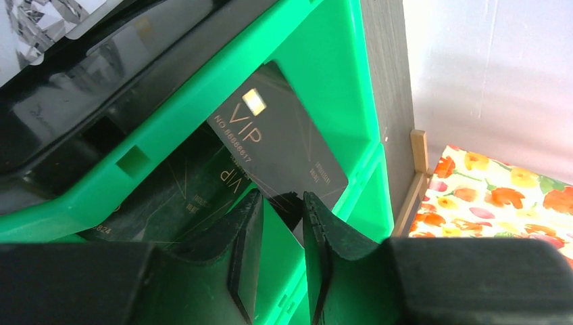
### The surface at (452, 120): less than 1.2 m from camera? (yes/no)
Yes

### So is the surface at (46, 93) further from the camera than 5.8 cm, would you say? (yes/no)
Yes

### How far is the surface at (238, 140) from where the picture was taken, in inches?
Around 4.9 in

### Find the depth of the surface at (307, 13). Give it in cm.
Around 10.9 cm

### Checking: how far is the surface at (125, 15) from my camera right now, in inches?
Around 4.7 in

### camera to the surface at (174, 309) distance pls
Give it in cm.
Around 4.5 cm

